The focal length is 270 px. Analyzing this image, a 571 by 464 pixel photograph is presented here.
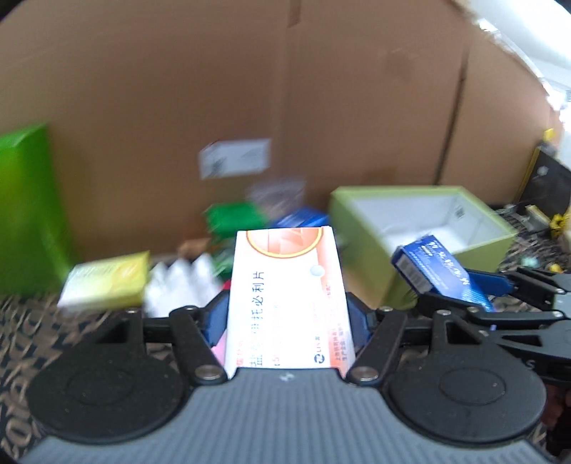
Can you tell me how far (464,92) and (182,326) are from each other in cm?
55.1

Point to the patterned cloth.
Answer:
[32, 321]

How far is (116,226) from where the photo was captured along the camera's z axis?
0.305m

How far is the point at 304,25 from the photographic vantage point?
0.243 meters

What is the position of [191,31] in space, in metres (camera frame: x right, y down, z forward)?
(-0.102, -0.215, 0.212)

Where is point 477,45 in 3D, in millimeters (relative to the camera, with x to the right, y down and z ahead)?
(368, -358, 310)

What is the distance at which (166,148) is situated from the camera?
0.279m

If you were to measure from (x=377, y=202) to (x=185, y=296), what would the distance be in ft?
0.993

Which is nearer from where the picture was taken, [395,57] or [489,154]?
[395,57]

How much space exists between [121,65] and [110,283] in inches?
9.78

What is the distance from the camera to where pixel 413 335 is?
0.082m

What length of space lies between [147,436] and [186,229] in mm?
333

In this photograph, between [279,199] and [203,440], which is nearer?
[203,440]

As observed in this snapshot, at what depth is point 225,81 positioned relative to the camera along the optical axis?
10.19 inches

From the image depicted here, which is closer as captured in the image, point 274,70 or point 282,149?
point 274,70

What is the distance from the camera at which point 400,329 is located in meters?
0.078

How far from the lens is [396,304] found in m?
0.287

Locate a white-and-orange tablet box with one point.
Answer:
(289,296)

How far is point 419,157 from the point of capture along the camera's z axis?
1.377 ft
